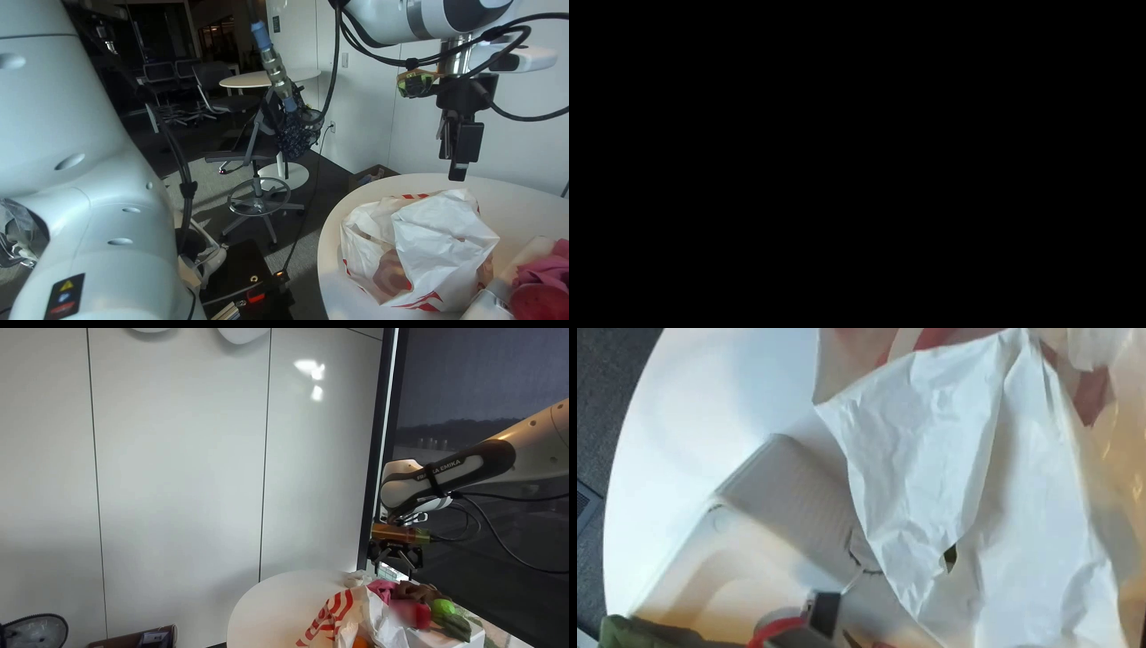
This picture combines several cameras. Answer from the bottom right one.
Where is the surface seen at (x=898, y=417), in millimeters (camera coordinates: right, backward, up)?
(21, -314, 39)

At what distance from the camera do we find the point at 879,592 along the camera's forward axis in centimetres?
39.6

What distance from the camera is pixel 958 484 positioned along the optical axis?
0.954 ft

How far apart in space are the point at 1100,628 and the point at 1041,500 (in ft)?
0.22

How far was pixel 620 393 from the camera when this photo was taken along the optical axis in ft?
4.35

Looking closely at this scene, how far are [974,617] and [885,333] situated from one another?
0.837 ft

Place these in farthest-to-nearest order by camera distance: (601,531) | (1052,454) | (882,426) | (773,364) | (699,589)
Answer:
(601,531) > (773,364) > (699,589) > (882,426) > (1052,454)

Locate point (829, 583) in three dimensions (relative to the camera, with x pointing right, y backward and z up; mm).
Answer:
(-22, -386, -66)

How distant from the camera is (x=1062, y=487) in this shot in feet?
0.85

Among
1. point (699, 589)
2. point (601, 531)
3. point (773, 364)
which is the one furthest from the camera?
point (601, 531)

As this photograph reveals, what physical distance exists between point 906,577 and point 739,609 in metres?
0.14

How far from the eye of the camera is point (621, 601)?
60.3 centimetres

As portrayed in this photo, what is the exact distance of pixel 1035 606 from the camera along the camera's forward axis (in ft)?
0.94

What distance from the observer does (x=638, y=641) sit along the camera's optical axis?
0.38 meters

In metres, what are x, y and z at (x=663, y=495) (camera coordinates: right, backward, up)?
(-0.194, -0.567, -0.009)

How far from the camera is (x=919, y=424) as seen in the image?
309 millimetres

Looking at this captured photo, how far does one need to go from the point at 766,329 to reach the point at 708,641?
10.64 inches

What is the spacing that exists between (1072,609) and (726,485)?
24.3 centimetres

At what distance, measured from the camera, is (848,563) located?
401 mm

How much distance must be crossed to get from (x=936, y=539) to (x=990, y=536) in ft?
0.10

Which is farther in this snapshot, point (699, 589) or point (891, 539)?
point (699, 589)

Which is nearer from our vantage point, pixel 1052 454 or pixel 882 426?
pixel 1052 454

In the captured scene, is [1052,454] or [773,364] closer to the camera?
[1052,454]
